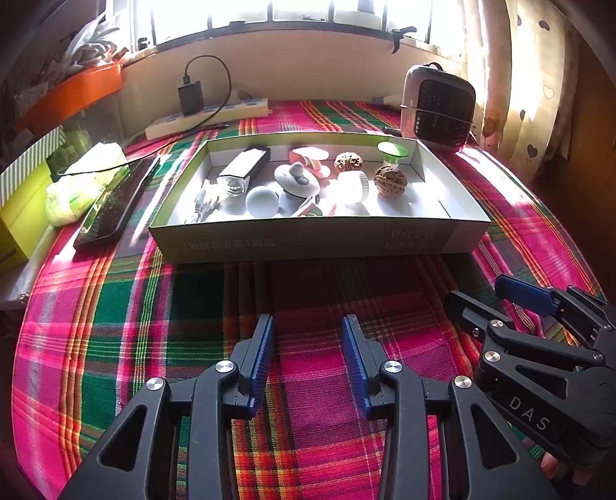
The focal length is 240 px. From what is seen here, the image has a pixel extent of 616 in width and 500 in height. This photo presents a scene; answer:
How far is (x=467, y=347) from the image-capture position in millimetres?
116

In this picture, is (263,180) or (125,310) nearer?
(125,310)

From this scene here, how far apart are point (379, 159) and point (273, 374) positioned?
0.809 feet

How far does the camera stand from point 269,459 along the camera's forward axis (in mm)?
82

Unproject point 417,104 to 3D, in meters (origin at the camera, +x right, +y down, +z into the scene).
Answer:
(0.155, -0.220, 0.253)

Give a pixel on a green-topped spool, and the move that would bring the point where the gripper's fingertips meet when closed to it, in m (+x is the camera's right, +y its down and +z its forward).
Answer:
(392, 152), offset (0.085, -0.144, 0.078)

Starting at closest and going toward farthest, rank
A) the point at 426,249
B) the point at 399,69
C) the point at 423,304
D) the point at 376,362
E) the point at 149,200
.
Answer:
the point at 376,362, the point at 423,304, the point at 426,249, the point at 149,200, the point at 399,69

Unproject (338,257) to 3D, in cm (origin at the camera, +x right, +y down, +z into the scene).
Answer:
(2.1, -0.3, 15.7)

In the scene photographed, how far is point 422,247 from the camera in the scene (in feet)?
0.51

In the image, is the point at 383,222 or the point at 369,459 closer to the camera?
the point at 369,459

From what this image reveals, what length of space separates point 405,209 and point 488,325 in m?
0.14

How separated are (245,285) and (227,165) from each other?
164mm

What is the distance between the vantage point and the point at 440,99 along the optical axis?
0.24 m

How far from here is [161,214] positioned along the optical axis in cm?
13.8

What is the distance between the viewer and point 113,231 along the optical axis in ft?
0.54

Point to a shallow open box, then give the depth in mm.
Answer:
[319, 240], 143 mm

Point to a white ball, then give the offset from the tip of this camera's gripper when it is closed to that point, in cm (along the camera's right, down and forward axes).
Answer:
(261, 200), offset (-3.3, -7.9, 3.8)

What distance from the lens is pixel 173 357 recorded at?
0.11 m

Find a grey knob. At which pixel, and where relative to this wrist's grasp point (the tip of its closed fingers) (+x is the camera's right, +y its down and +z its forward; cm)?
(297, 178), offset (-0.8, -10.3, 5.6)

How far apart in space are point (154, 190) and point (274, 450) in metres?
0.27

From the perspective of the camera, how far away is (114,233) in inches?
6.51

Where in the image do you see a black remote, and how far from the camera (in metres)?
(115, 200), 0.196 metres

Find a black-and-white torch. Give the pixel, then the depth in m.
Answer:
(242,171), 0.191 m
